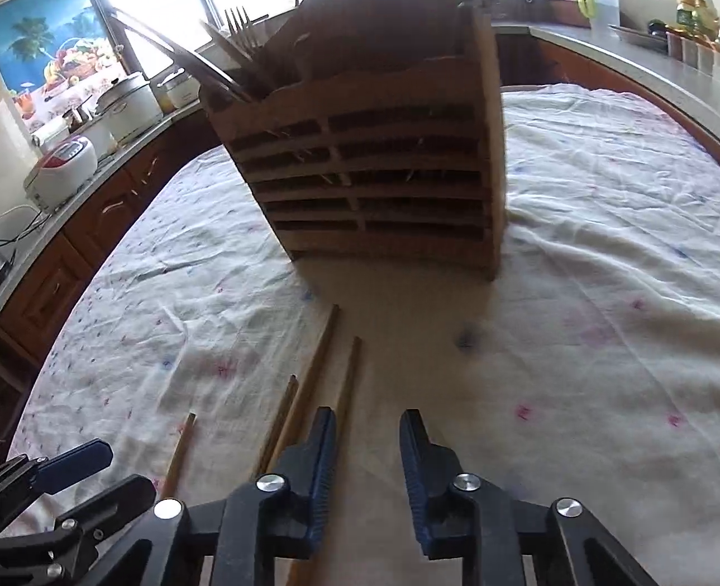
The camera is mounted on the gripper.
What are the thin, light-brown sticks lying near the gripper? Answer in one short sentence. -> They are wooden chopsticks.
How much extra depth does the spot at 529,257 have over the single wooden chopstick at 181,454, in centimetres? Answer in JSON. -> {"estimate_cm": 2.5}
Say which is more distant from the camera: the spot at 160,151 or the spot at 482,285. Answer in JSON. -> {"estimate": "spot at 160,151"}
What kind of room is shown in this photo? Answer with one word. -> Kitchen
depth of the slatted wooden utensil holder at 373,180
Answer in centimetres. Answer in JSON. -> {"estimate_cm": 16.3}
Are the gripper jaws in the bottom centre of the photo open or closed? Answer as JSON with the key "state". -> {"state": "open"}
